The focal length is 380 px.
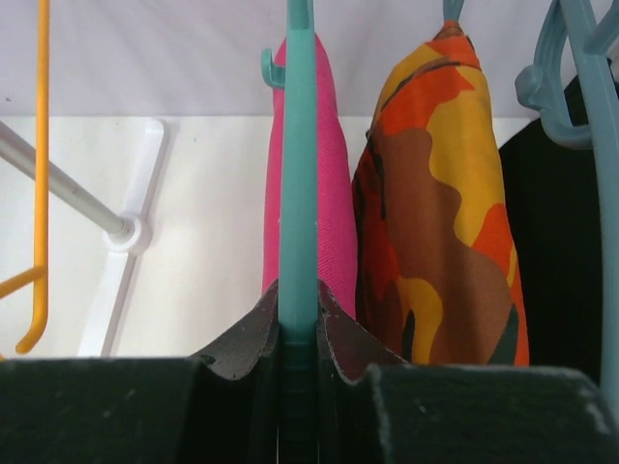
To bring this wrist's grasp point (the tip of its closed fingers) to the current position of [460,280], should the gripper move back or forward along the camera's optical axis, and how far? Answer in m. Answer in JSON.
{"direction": "forward", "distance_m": 0.039}

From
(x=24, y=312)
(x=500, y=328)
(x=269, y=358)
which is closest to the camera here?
(x=269, y=358)

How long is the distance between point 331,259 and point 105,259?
0.445 m

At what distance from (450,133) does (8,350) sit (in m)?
0.574

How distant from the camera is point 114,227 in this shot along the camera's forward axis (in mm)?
480

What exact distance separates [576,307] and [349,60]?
0.399 m

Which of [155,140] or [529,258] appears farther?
[155,140]

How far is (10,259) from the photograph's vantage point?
0.527 meters

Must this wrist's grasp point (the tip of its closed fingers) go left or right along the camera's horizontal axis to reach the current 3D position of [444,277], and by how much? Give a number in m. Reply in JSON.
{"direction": "right", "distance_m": 0.073}

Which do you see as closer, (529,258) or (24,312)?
(529,258)

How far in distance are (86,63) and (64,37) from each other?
1.66 inches

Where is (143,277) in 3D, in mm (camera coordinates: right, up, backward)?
(-224, -58, -509)

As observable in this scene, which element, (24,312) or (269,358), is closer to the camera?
(269,358)

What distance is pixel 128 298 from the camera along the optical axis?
0.499m

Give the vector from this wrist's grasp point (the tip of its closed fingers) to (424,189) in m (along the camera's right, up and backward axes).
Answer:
(0.069, 0.046, -0.065)

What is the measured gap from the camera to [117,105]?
58.8cm

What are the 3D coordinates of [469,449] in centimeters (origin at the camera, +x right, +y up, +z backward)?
(1.3, -1.7, -3.0)

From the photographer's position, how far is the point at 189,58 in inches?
19.48

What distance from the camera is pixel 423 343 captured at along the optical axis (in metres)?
0.194

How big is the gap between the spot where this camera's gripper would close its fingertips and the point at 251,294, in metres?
0.358

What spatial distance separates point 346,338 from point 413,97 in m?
0.193

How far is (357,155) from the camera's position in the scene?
56.8 cm

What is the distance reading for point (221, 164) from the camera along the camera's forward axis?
570 mm

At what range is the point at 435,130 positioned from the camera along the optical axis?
0.716 feet

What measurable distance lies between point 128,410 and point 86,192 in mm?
451

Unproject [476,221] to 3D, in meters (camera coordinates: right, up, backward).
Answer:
(0.086, 0.007, -0.195)

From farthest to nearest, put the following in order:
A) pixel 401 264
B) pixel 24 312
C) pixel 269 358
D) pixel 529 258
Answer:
1. pixel 24 312
2. pixel 529 258
3. pixel 401 264
4. pixel 269 358
